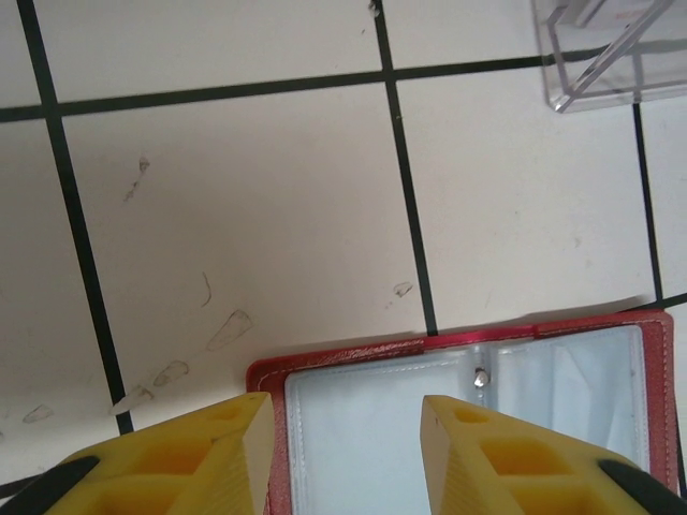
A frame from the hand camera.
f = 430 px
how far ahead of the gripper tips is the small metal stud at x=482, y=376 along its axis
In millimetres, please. The small metal stud at x=482, y=376 is 45 millimetres ahead.
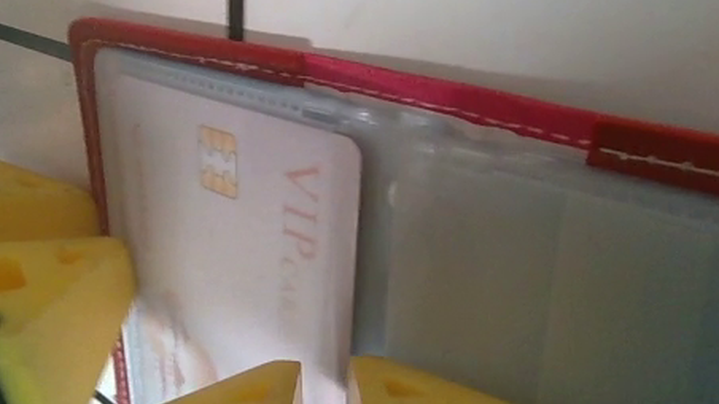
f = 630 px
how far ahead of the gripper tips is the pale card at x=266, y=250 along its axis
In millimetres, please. The pale card at x=266, y=250 is 20 millimetres ahead.
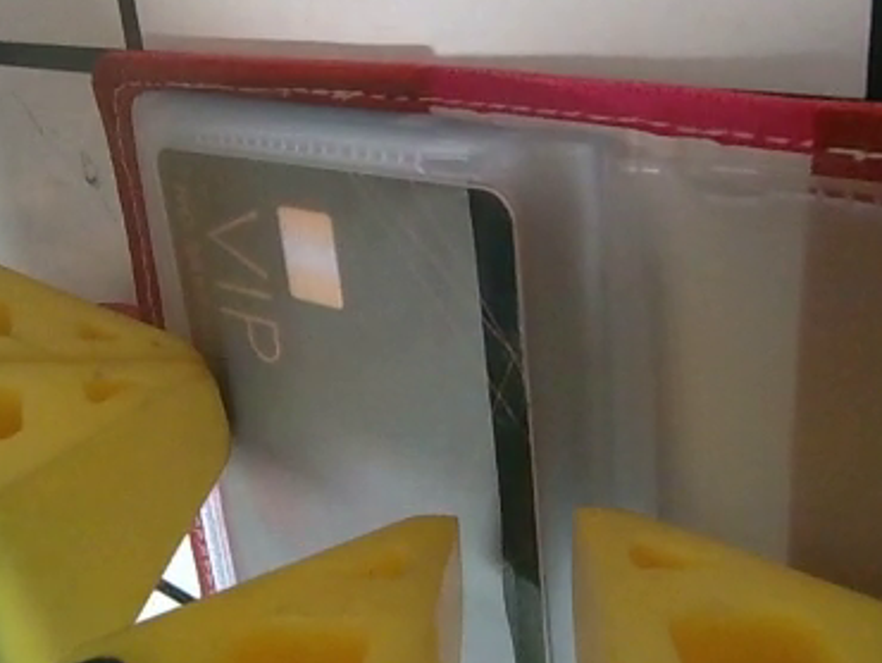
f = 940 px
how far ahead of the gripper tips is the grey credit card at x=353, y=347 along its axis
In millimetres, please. The grey credit card at x=353, y=347 is 18 millimetres ahead.
